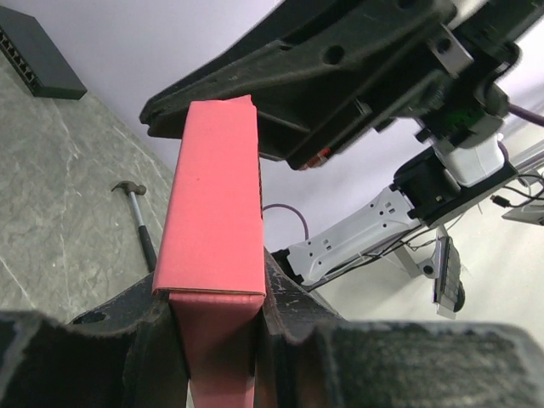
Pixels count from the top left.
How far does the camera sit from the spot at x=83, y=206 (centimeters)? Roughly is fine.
Approximately 48 cm.
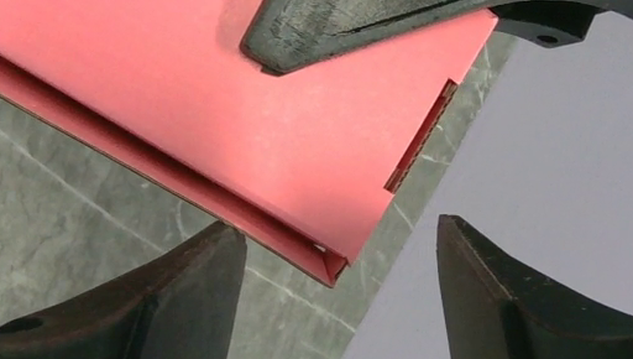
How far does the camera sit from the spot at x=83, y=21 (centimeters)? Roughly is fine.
Approximately 12 cm.
